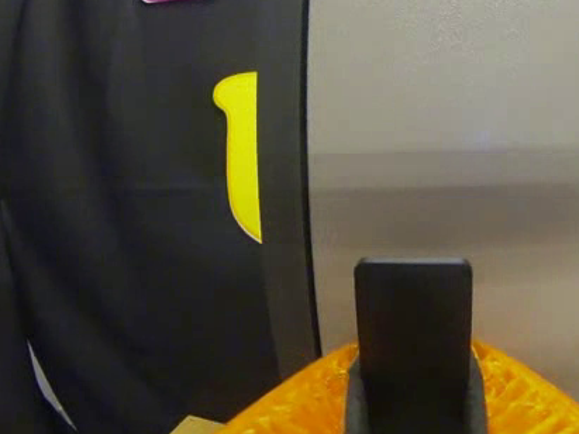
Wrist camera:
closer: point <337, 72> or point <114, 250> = point <337, 72>
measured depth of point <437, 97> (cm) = 12.0
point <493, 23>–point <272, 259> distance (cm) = 11.0
